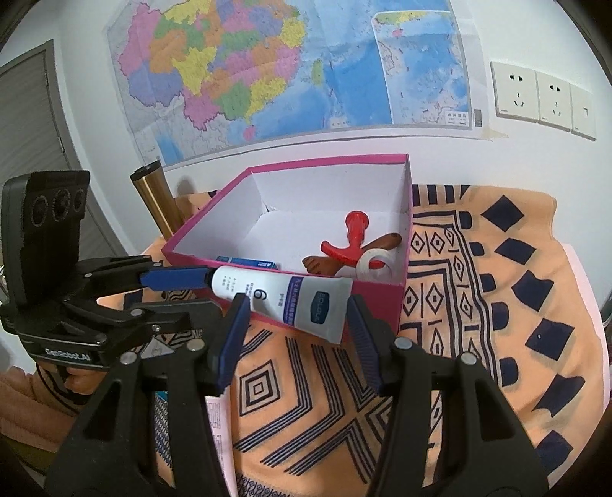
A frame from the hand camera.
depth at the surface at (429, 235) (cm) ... 31.4
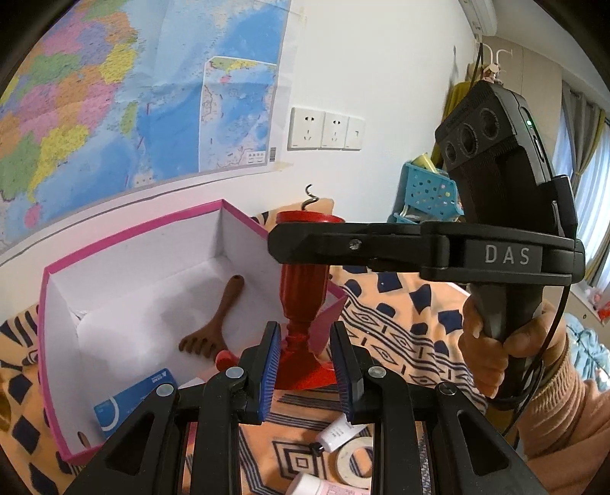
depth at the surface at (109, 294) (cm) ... 25.1
